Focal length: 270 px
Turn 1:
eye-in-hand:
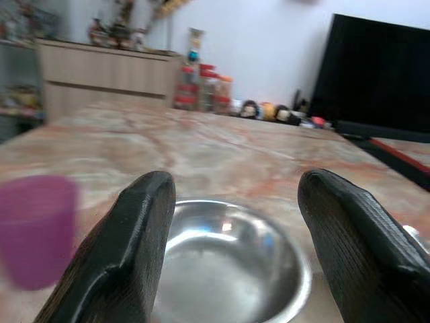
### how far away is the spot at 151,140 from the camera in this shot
Around 63.5 centimetres

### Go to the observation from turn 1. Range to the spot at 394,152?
Around 91.5 centimetres

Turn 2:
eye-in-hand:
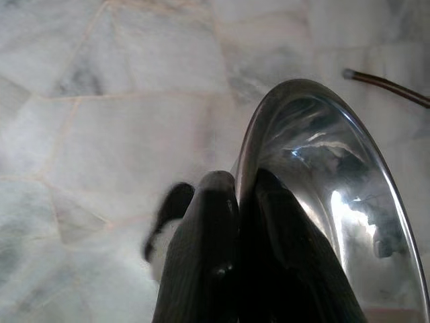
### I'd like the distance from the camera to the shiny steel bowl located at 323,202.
Around 19.0 centimetres

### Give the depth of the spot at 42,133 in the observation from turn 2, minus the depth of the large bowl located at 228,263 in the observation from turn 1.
30.0 centimetres

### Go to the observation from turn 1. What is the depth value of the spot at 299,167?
Around 60.6 centimetres

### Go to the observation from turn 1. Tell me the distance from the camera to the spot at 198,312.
Around 23.2 centimetres

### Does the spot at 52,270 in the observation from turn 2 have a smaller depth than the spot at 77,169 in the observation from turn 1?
No

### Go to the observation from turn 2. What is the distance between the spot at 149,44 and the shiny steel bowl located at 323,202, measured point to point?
Around 59.3 centimetres

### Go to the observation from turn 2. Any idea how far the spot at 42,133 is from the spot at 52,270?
Around 29.9 centimetres

